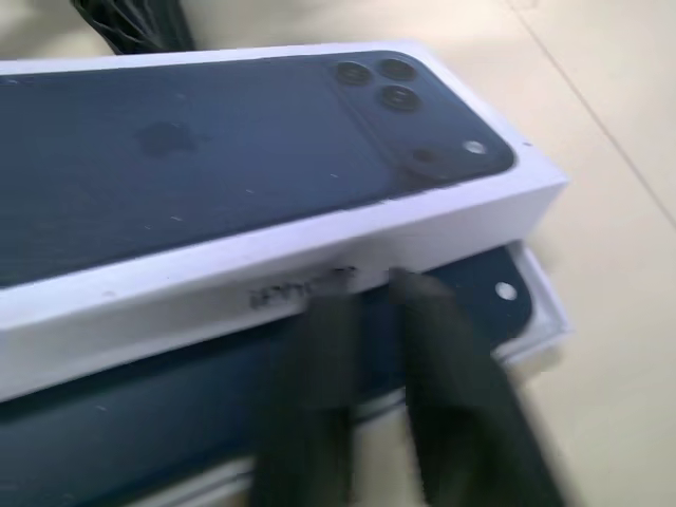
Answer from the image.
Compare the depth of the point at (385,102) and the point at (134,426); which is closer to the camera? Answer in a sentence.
Of the point at (385,102) and the point at (134,426), the lower depth value goes to the point at (134,426).
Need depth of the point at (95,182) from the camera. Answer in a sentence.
From the viewpoint of this photo, the point at (95,182) is 91mm away.
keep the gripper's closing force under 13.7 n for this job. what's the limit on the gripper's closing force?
13.7 n
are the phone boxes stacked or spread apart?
stacked
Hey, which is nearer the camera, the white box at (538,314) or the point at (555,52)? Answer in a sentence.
When the white box at (538,314) and the point at (555,52) are compared by distance to the camera, the closer is the white box at (538,314).
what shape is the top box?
rectangular
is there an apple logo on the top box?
yes, there is
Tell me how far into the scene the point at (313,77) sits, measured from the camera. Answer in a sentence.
The photo places the point at (313,77) at a depth of 137mm.
